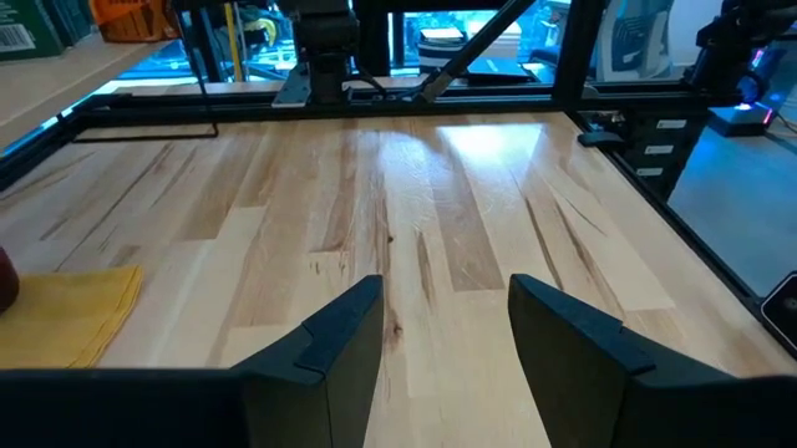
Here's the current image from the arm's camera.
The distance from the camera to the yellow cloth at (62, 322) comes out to 11.9 in.
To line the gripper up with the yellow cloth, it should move 10.6 in left and 4.6 in down.
